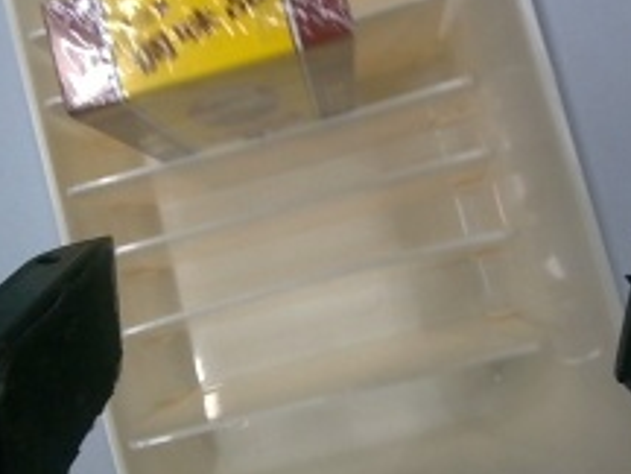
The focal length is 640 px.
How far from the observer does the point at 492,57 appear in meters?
0.170

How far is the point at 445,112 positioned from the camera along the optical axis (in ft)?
0.654

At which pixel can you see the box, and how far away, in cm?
(191, 27), 11.9 cm

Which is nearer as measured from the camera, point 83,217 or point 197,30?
point 197,30

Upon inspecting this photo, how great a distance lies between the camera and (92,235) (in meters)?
0.207

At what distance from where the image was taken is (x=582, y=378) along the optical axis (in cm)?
16.7

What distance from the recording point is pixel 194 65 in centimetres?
11.9

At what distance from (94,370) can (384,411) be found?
16.7 cm

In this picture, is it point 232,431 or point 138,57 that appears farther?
point 232,431

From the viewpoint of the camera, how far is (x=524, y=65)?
155 millimetres

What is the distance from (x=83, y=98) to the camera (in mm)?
120

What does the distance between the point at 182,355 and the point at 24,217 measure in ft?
0.285

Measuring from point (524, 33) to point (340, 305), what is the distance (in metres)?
0.121

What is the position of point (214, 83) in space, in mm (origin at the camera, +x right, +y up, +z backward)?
(-20, 31, -127)

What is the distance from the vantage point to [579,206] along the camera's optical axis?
0.149 meters

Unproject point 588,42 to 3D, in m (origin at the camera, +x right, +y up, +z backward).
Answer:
(0.104, 0.074, -0.243)

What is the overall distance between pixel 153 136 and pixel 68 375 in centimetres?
8.8

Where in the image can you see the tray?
(568, 188)

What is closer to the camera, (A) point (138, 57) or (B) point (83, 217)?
(A) point (138, 57)
